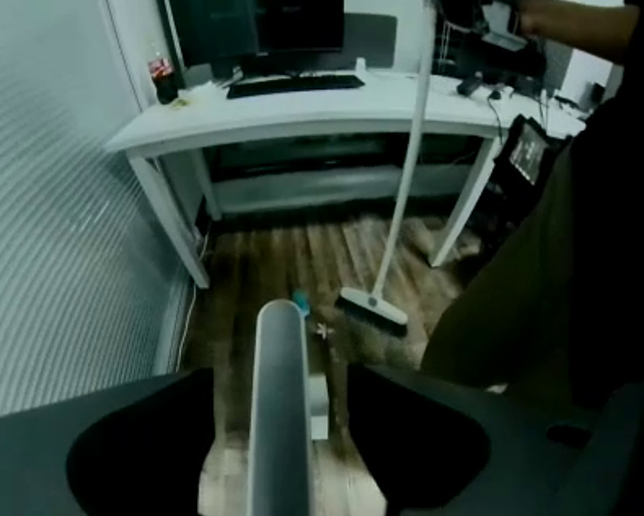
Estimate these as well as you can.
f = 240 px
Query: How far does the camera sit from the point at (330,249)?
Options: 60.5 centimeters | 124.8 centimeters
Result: 124.8 centimeters
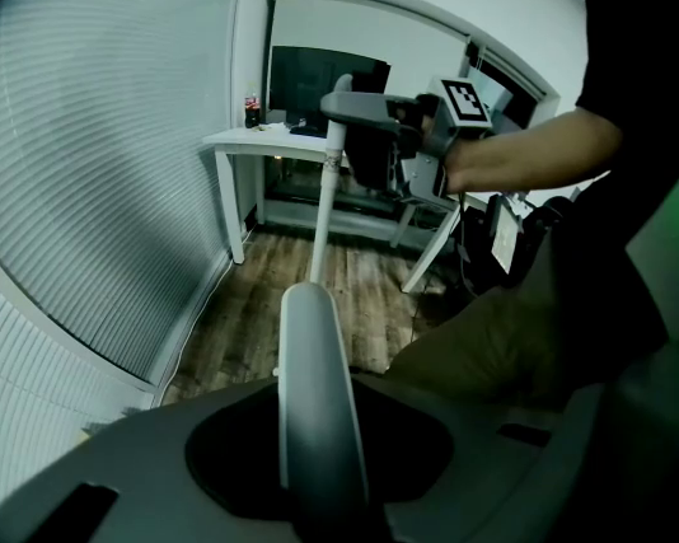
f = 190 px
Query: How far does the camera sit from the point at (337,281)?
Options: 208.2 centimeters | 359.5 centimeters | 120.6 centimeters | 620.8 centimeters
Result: 120.6 centimeters
